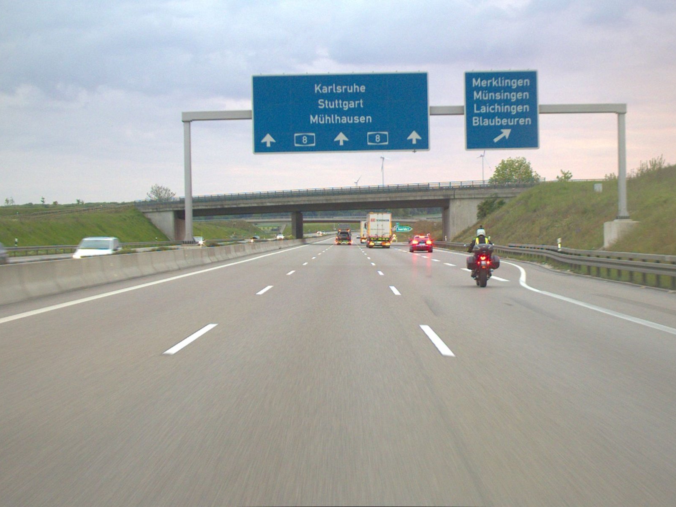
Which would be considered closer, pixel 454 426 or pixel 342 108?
pixel 454 426

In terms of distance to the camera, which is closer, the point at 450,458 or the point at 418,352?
the point at 450,458

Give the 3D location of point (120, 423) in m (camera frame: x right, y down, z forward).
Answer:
(-1.73, 1.34, 11.54)

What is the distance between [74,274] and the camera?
3645 cm

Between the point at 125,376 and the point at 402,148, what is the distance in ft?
197

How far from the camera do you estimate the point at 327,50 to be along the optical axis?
74276 mm

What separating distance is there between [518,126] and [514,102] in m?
1.24

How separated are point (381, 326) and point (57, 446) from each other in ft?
43.5

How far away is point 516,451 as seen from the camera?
1024 centimetres

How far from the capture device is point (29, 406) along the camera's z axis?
12.6m

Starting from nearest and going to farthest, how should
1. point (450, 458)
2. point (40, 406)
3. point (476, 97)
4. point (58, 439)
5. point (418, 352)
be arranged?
1. point (450, 458)
2. point (58, 439)
3. point (40, 406)
4. point (418, 352)
5. point (476, 97)

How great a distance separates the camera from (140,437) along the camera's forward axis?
10.8 metres

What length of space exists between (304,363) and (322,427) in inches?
216

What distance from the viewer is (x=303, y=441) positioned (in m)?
10.6

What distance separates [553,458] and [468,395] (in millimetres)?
3790

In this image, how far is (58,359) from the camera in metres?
17.1

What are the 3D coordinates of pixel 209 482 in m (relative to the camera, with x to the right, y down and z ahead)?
(-0.78, 1.38, 8.79)

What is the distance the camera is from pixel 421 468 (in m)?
9.50

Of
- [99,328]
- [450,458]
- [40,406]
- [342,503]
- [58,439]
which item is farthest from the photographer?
[99,328]

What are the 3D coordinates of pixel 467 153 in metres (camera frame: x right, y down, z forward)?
(6.67, -5.13, 74.55)

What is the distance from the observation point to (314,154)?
74.7 metres

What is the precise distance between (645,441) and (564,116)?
64624 mm
